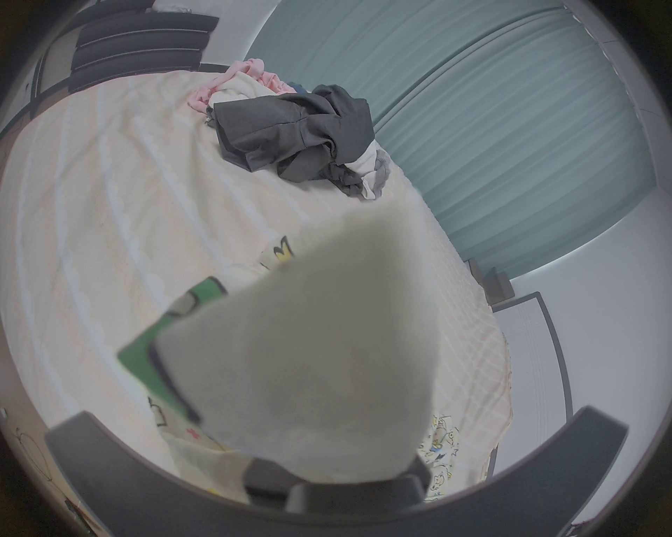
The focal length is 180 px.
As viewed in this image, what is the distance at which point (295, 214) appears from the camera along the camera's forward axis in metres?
0.292

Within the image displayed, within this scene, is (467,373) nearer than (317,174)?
No

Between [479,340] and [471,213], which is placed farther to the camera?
[471,213]

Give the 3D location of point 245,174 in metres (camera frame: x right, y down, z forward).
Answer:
(-0.147, -0.155, 0.258)

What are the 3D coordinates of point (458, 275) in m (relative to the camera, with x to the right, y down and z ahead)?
(0.658, 0.036, 0.855)

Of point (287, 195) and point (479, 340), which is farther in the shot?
point (479, 340)

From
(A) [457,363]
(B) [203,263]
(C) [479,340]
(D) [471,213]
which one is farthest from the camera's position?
(D) [471,213]

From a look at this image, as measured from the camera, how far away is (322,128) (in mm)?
227

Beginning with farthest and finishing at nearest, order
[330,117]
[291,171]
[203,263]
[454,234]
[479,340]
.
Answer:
1. [454,234]
2. [479,340]
3. [291,171]
4. [330,117]
5. [203,263]

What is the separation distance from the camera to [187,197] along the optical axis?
0.598 feet

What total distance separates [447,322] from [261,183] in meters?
0.632

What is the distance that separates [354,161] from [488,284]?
1.717m

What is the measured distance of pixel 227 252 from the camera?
0.641ft

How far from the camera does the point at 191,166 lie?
0.196 m

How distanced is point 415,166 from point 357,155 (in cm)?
114.9

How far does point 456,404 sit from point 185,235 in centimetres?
70.3

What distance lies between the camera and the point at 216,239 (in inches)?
7.56

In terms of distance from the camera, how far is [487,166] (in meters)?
0.918

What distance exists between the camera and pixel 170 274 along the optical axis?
0.481 ft

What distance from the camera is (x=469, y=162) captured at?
97.2cm

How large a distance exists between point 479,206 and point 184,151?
162.4 cm

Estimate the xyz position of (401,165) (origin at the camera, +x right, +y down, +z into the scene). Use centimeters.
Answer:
(50.1, -79.0, 121.7)

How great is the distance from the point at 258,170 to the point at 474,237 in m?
1.602
